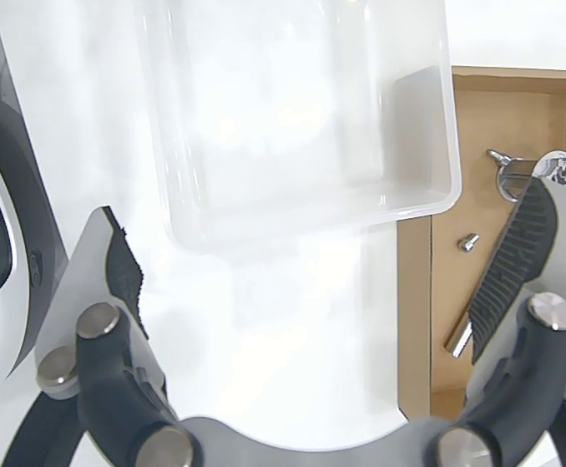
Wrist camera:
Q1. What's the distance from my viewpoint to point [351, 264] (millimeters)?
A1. 377mm

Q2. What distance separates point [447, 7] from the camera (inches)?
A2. 13.1in

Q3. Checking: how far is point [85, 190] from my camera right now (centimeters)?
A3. 32.4cm

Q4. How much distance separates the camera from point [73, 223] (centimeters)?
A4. 32.9cm

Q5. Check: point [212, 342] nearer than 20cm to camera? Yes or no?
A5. No

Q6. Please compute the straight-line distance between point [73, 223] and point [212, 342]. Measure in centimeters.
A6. 14.8cm

